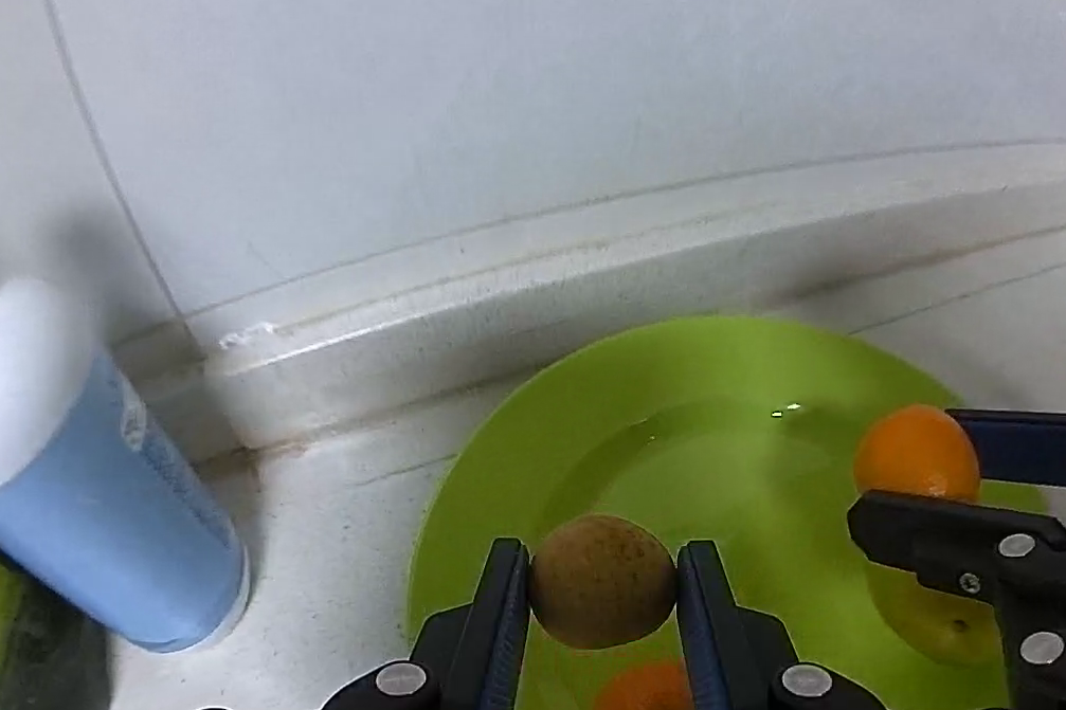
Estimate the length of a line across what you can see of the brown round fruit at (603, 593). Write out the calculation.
True size ≈ 2.5 cm
Edges: (603, 513), (603, 649)
Size in the image = 649 - 513 = 136 px
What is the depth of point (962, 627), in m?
0.15
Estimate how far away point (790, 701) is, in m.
0.07
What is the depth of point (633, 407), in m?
0.23
